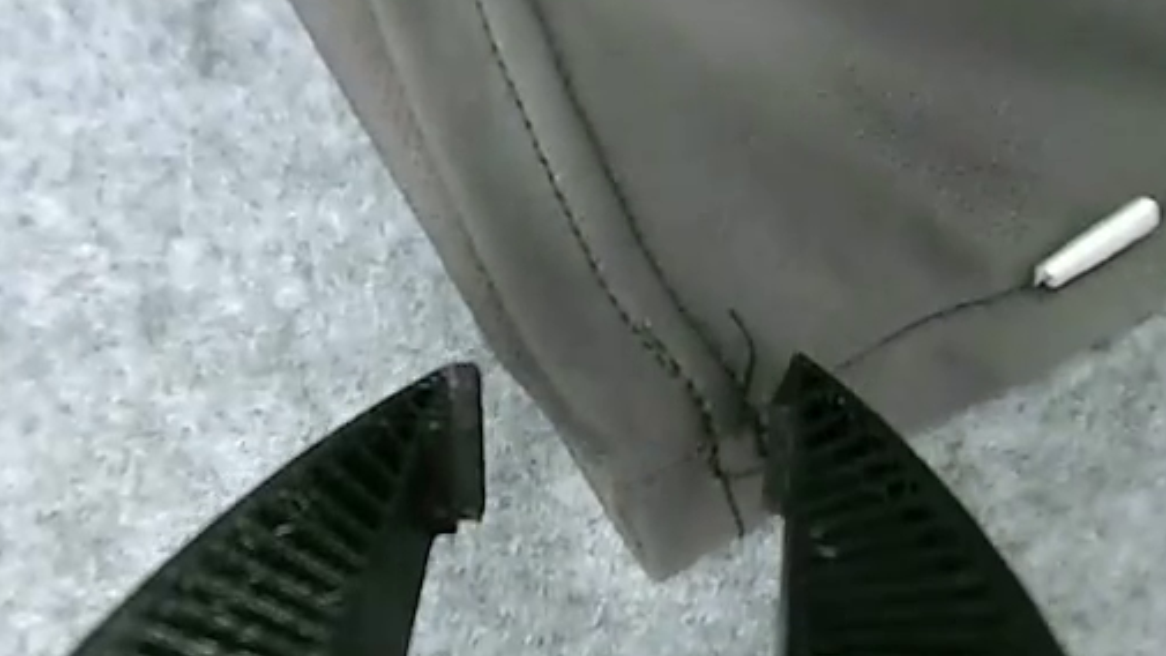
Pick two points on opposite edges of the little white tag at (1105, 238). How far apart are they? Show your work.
Physical span: about 2.0 cm
Endpoints: (1033, 285), (1158, 206)
Apparent span = sqrt((1158 - 1033)^2 + (285 - 206)^2) = 148 px
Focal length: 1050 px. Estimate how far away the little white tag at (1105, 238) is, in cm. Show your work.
Depth = focal length * physical span / apparent span = 1050 * 2.0 / 148 = 14.2 cm
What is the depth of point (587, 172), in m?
0.14
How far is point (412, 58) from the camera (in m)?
0.13
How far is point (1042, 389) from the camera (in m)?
0.15
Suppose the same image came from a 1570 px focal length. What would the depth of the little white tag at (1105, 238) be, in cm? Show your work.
Depth = focal length * physical span / apparent span = 1570 * 2.0 / 148 = 21.2 cm
